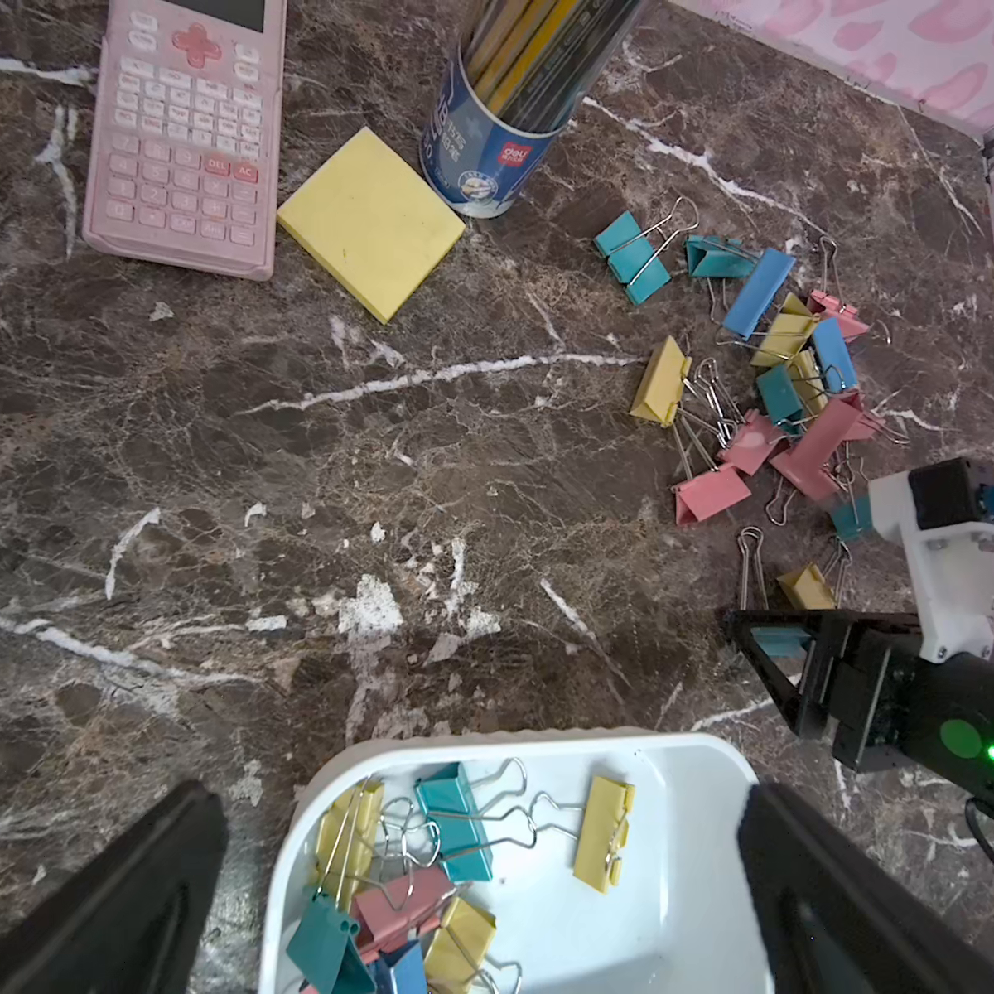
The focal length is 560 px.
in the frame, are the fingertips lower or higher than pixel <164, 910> higher
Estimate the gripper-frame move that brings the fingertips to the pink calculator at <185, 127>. left: 14.4 cm, then up: 11.5 cm, then forward: 25.5 cm
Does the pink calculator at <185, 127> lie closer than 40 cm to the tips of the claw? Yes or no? yes
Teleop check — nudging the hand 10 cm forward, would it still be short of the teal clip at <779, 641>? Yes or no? yes
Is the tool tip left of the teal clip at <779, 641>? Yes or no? yes
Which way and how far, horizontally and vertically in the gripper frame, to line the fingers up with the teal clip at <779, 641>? right: 18.4 cm, then down: 14.2 cm
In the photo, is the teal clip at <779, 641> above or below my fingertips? above
